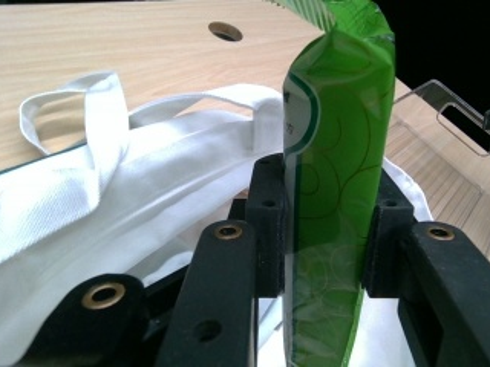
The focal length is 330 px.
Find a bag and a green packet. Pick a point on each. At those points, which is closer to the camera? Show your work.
Bag: at (78, 216), depth ≈ 13.6 cm
Green packet: at (339, 84), depth ≈ 6.9 cm
Depths: 6.9 < 13.6
Closer: green packet
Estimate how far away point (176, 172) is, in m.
0.203
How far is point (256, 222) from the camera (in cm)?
8.3
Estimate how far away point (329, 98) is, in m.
0.071
